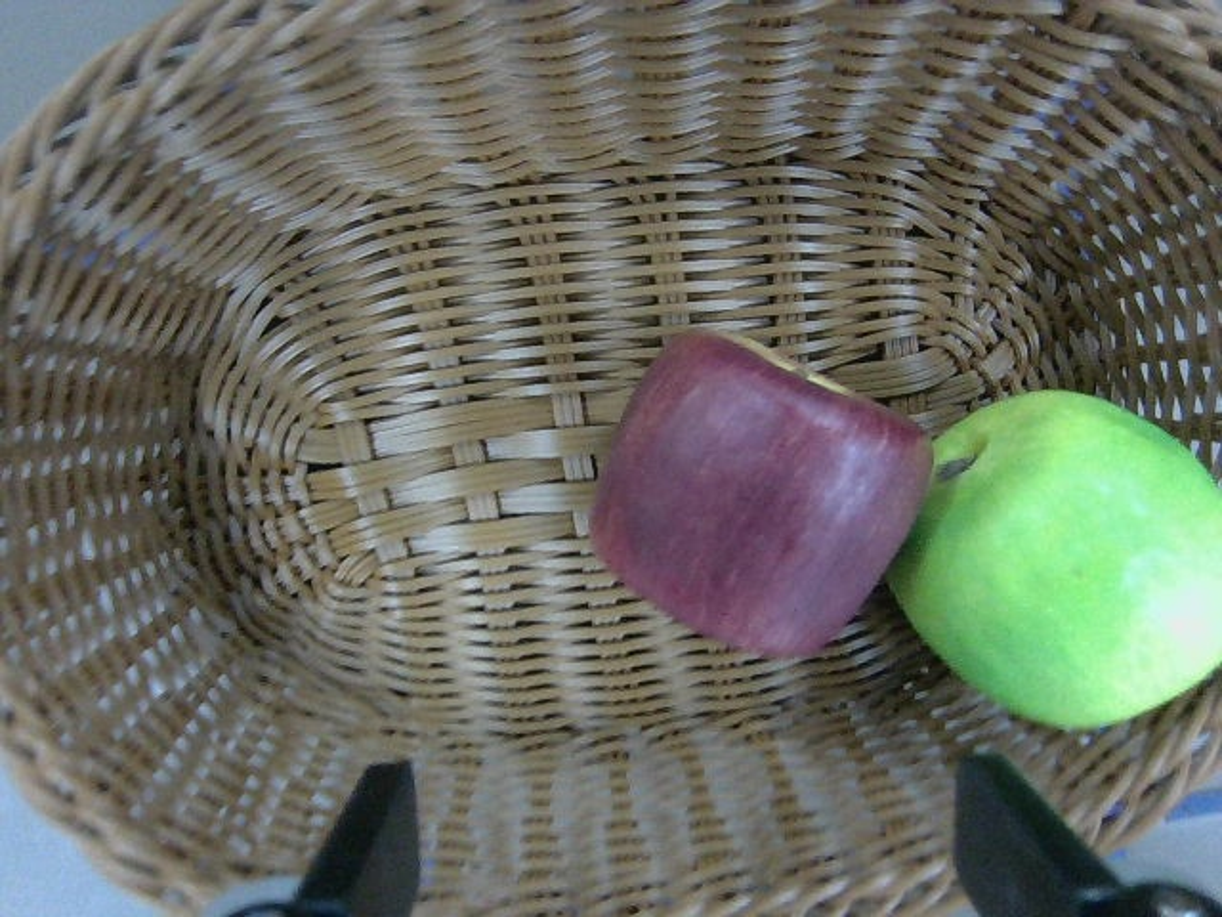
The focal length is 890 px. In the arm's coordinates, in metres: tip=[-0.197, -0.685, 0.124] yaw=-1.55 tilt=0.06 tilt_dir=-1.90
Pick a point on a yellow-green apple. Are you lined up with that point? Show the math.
Yellow-green apple: at (1070, 562)
Going straight down, the gripper lands at: (635, 600)
Gap right in the picture ≈ 0.097 m
Gap up in the picture ≈ 0.025 m
Picture right, in the arm's axes = (cos(yaw), sin(yaw)) = (cos(-1.55), sin(-1.55)) = (0.021, -1.000)
Picture up, in the arm's axes = (-sin(yaw), cos(yaw)) = (1.000, 0.021)
Move = gap right × picture right + gap up × picture up = 0.097 × (0.021, -1.000) + 0.025 × (1.000, 0.021) = (0.027, -0.096) m
Target = tip + move = (-0.197, -0.685) + (0.027, -0.096) = (-0.170, -0.781) m
Distance to move = √(0.027² + (-0.096)²) = 0.100 m
Lined up (within 0.02 m)? 0.100 ≥ 0.02, so no
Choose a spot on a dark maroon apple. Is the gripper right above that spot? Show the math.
Dark maroon apple: at (758, 493)
Going straight down, the gripper lands at: (635, 600)
Gap right in the picture ≈ 0.023 m
Gap up in the picture ≈ 0.045 m
Picture right, in the arm's axes = (cos(yaw), sin(yaw)) = (cos(-1.55), sin(-1.55)) = (0.021, -1.000)
Picture up, in the arm's axes = (-sin(yaw), cos(yaw)) = (1.000, 0.021)
Move = gap right × picture right + gap up × picture up = 0.023 × (0.021, -1.000) + 0.045 × (1.000, 0.021) = (0.045, -0.022) m
Target = tip + move = (-0.197, -0.685) + (0.045, -0.022) = (-0.152, -0.707) m
Distance to move = √(0.045² + (-0.022)²) = 0.050 m
Lined up (within 0.02 m)? 0.050 ≥ 0.02, so no
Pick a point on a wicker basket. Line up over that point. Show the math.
Wicker basket: at (363, 289)
Going straight down, the gripper lands at: (635, 600)
Gap right in the picture ≈ -0.074 m
Gap up in the picture ≈ 0.095 m
Picture right, in the arm's axes = (cos(yaw), sin(yaw)) = (cos(-1.55), sin(-1.55)) = (0.021, -1.000)
Picture up, in the arm's axes = (-sin(yaw), cos(yaw)) = (1.000, 0.021)
Move = gap right × picture right + gap up × picture up = -0.074 × (0.021, -1.000) + 0.095 × (1.000, 0.021) = (0.093, 0.076) m
Target = tip + move = (-0.197, -0.685) + (0.093, 0.076) = (-0.104, -0.609) m
Distance to move = √(0.093² + 0.076²) = 0.120 m
Lined up already (within 0.02 m)? 0.120 ≥ 0.02, so no
